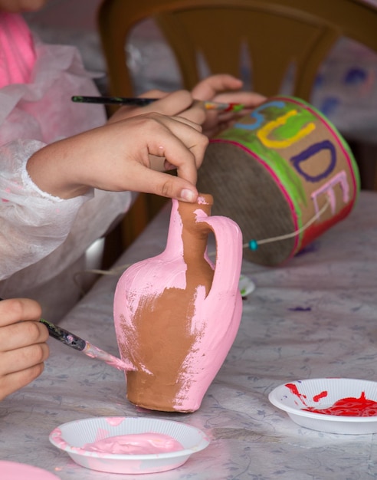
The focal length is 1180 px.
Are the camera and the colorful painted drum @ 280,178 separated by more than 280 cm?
no

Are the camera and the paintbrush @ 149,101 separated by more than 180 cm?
no

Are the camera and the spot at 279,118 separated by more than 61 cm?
yes

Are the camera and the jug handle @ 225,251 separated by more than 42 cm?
yes

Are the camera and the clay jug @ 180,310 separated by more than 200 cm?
no

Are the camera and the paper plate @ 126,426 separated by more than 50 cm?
yes

